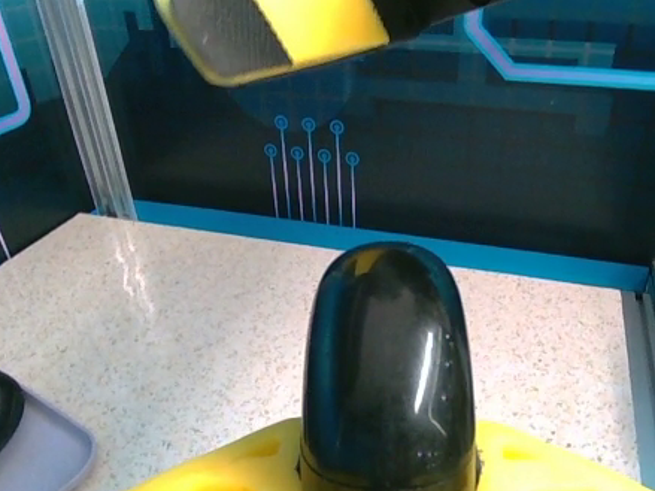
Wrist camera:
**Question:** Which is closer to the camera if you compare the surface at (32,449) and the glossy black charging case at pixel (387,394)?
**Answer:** The glossy black charging case at pixel (387,394), it seems.

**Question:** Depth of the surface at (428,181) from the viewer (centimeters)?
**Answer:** Approximately 69.2 cm.

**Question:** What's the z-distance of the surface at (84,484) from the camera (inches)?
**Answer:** Maybe 17.5 in.

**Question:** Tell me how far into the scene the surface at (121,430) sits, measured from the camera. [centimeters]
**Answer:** Maybe 48.5 cm.

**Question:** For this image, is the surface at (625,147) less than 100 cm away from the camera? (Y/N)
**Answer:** Y.

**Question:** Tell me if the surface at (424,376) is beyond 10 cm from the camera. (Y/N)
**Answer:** N.

